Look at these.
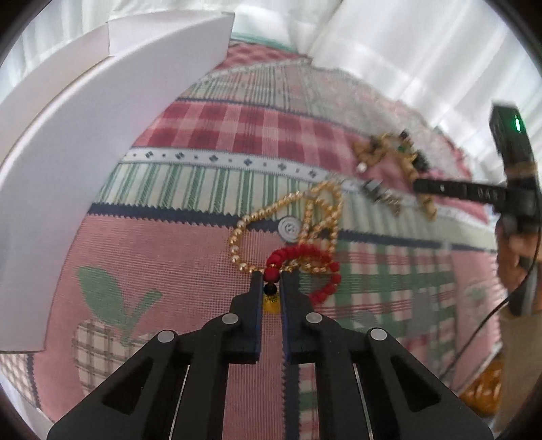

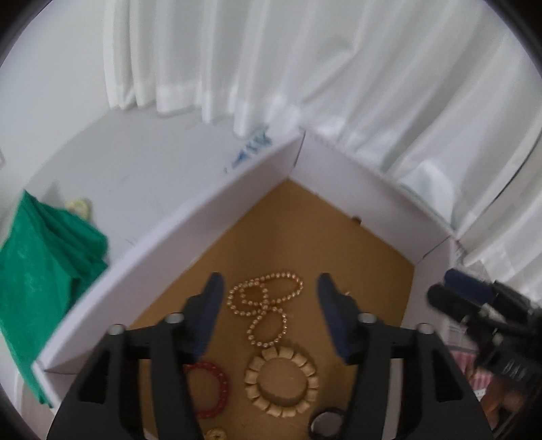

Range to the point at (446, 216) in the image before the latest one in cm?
25.1 centimetres
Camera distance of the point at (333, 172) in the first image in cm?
21.3 centimetres
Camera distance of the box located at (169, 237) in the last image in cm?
17.3 centimetres
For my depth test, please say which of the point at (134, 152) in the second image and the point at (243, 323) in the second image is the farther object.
the point at (134, 152) in the second image
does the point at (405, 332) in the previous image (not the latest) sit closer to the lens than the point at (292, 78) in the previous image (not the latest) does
yes
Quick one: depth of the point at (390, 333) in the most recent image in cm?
6.3 centimetres
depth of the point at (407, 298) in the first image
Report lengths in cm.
17.3 centimetres
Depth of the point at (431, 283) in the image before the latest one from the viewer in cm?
18.8 centimetres
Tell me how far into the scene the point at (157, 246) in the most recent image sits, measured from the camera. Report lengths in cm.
16.3 centimetres
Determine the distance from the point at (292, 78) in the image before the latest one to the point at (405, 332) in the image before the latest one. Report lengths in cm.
39.5 centimetres
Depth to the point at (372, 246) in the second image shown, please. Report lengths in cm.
31.0 centimetres
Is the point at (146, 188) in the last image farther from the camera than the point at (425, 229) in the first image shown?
yes
